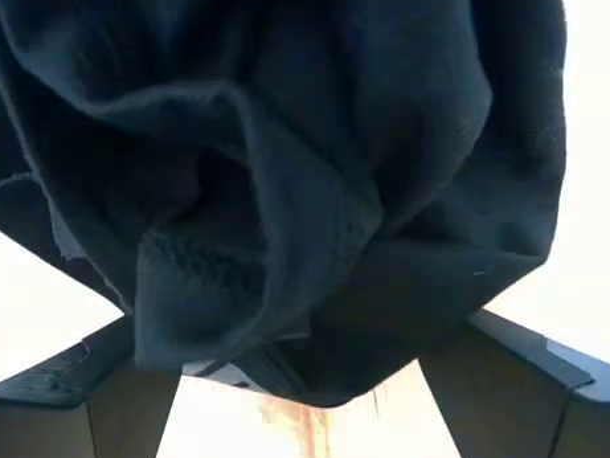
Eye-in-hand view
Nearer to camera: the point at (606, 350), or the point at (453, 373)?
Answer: The point at (453, 373).
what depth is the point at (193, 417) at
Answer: 153 mm.
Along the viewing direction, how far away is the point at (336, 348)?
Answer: 83 mm.
